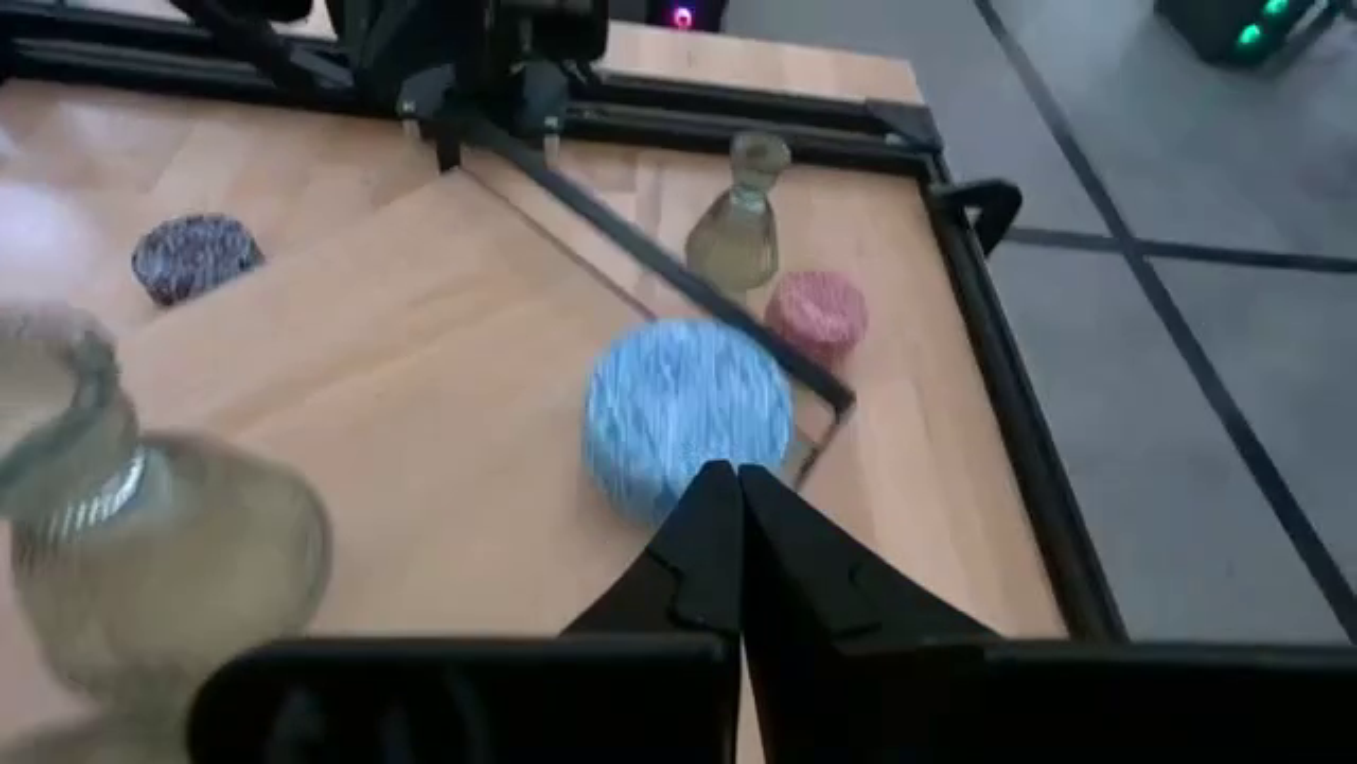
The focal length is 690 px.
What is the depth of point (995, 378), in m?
0.47
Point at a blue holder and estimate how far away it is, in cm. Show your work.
Pixel: (688, 417)
Opposite edges: (584, 446), (790, 380)
Size in the image = √((790 - 584)² + (446 - 380)²) = 216 px
Real size ≈ 6.6 cm
Depth = focal length · real size / size in the image = 690 · 6.6 / 216 = 21.1 cm
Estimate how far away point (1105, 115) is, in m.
2.61
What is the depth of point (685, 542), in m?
0.08
